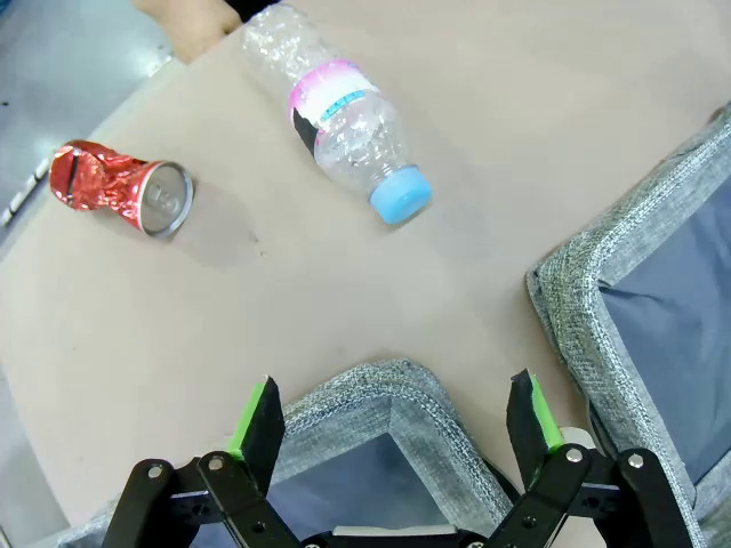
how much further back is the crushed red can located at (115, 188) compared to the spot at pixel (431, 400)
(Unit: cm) 8.0 cm
